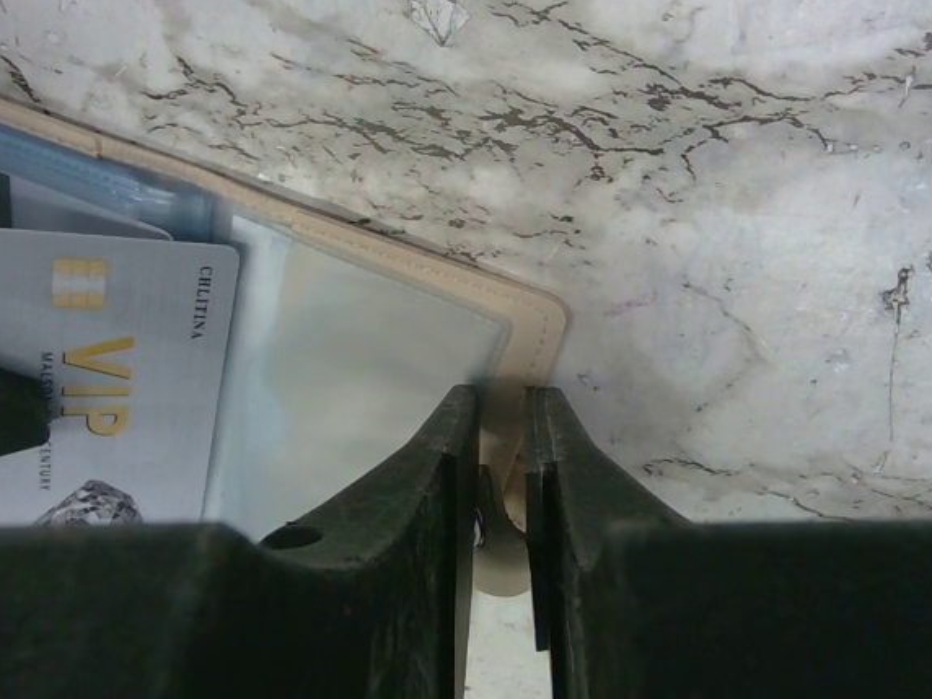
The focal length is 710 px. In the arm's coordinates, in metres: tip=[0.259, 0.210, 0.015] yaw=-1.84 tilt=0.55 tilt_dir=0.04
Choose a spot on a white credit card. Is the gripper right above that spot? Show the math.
White credit card: at (88, 312)
Going straight down, the gripper lands at: (509, 391)
Error right in the image ≈ -0.082 m
Error up in the image ≈ 0.020 m
Image right, in the arm's axes = (cos(yaw), sin(yaw)) = (cos(-1.84), sin(-1.84)) = (-0.266, -0.964)
Image up, in the arm's axes = (-sin(yaw), cos(yaw)) = (0.964, -0.266)
Move = error right × image right + error up × image up = -0.082 × (-0.266, -0.964) + 0.020 × (0.964, -0.266) = (0.041, 0.074) m
Goal = tip + move = (0.259, 0.210) + (0.041, 0.074) = (0.300, 0.284) m
Distance to move = √(0.041² + 0.074²) = 0.085 m
Lined up (within 0.02 m)? 0.085 ≥ 0.02, so no
